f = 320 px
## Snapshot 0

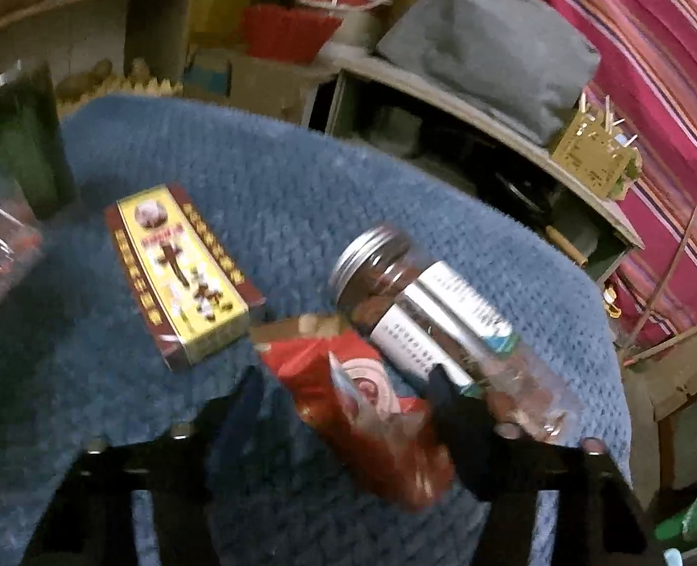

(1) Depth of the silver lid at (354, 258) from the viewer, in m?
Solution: approximately 0.159 m
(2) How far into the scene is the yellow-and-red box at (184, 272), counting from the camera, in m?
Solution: approximately 0.151 m
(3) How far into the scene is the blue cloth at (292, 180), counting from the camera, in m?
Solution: approximately 0.245 m
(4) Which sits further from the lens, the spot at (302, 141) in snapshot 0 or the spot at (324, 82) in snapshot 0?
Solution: the spot at (324, 82) in snapshot 0
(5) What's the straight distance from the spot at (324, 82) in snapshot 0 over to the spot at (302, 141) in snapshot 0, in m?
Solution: approximately 0.385 m
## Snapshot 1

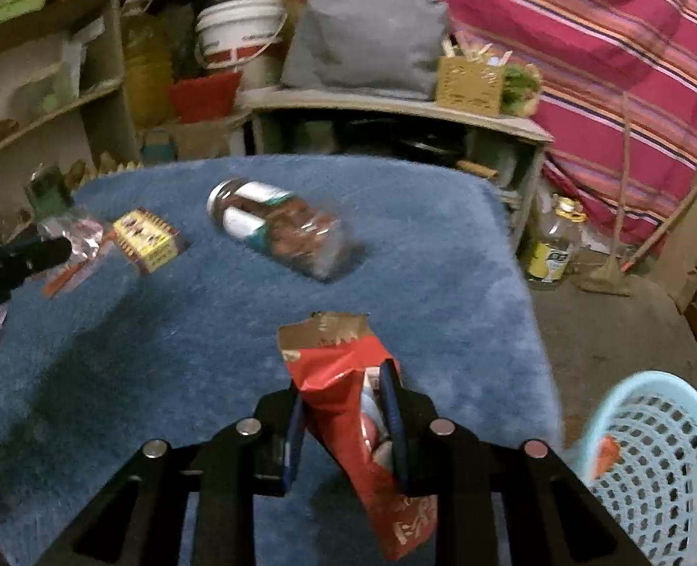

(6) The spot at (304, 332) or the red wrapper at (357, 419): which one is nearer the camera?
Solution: the red wrapper at (357, 419)
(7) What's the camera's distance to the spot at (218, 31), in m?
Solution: approximately 0.690 m
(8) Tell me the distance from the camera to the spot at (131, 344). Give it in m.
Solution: approximately 0.205 m
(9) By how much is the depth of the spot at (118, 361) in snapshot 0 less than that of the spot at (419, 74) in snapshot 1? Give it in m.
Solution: 0.516 m
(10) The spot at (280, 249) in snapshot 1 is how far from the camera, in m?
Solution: approximately 0.258 m
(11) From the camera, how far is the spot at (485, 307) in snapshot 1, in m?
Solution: approximately 0.230 m
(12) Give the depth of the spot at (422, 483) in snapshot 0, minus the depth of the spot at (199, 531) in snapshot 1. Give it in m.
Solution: 0.052 m
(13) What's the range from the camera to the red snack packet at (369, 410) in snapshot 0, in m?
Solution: approximately 0.097 m
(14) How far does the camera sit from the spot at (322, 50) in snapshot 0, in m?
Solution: approximately 0.624 m
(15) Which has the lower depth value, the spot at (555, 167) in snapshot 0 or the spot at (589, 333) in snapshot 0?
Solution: the spot at (589, 333) in snapshot 0
